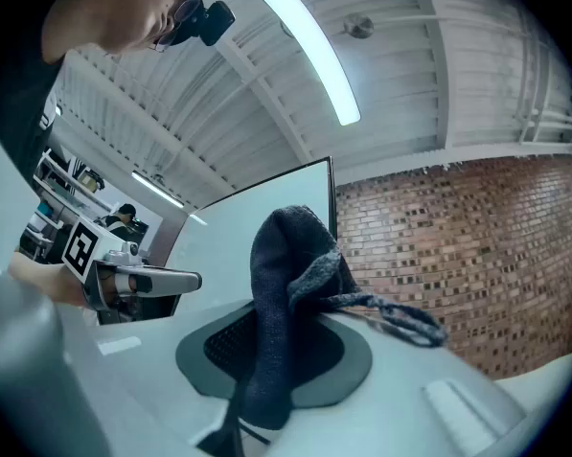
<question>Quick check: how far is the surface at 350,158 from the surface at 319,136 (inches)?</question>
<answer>19.8 in</answer>
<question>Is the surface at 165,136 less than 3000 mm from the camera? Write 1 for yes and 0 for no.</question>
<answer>1</answer>
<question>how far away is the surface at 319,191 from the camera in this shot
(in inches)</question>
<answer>19.3 in</answer>
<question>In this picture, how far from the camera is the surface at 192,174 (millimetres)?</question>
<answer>2071 mm</answer>
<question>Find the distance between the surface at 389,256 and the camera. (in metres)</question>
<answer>1.145 m</answer>
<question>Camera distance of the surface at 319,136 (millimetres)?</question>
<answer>1507 mm</answer>
